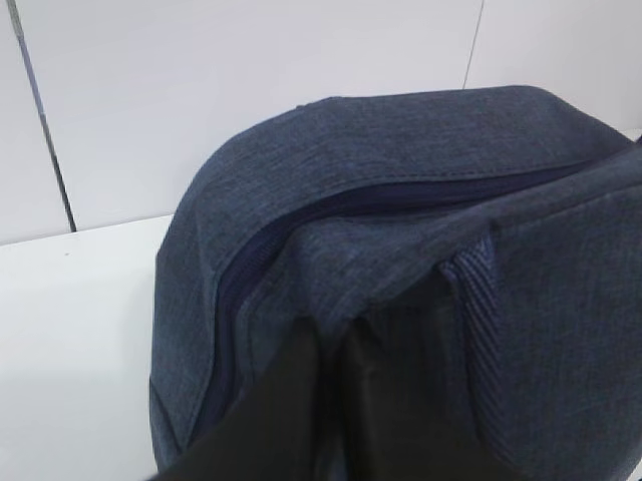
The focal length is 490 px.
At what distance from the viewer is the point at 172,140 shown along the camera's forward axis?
40.4 cm

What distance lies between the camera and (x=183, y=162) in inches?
16.37

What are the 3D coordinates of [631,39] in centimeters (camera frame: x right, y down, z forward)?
(35.0, -20.9, 56.1)

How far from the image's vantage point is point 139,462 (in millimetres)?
249

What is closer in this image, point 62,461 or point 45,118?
point 62,461

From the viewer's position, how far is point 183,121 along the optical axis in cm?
40.0

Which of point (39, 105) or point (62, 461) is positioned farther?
point (39, 105)

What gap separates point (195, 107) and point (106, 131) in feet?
0.23

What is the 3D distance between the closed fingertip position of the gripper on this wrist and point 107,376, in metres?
0.21

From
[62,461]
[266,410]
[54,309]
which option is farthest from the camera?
[54,309]

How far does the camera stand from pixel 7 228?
388 mm

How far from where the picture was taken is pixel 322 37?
409 millimetres

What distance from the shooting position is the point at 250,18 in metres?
0.38

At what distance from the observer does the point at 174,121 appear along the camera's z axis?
398 millimetres

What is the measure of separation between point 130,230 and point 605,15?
0.52m

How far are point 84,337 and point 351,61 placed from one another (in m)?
0.30

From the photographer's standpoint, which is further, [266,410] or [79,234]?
[79,234]

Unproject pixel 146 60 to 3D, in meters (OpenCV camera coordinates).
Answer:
(-0.128, -0.121, 0.366)

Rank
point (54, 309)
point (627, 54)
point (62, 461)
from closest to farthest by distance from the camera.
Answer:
1. point (62, 461)
2. point (54, 309)
3. point (627, 54)

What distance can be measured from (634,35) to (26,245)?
647 mm

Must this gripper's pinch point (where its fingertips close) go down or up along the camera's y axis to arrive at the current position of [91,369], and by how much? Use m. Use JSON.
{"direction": "down", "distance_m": 0.052}

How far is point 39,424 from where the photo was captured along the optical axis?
0.26 m

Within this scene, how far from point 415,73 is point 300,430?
0.44 metres

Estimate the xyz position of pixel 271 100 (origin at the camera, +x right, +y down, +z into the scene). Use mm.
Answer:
(-43, -105, 421)

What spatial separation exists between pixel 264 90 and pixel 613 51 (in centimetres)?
41.2

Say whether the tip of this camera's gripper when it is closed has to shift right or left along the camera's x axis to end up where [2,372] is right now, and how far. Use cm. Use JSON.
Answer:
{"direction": "left", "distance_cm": 18.4}

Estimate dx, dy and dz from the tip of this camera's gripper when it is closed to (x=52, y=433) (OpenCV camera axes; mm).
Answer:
(-140, 76, 136)
